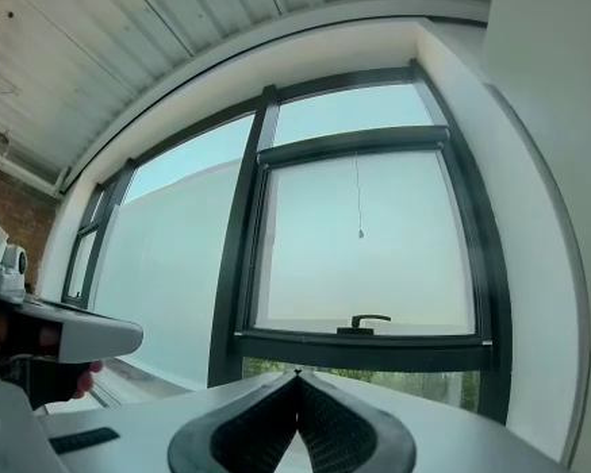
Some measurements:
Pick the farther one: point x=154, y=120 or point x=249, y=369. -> point x=154, y=120
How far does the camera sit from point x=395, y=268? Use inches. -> 26.0
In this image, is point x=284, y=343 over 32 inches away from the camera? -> no
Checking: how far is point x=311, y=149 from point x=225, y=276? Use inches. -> 25.3
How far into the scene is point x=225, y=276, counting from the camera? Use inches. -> 29.0
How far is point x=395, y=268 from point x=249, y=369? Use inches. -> 26.5
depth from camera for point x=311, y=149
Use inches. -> 34.5
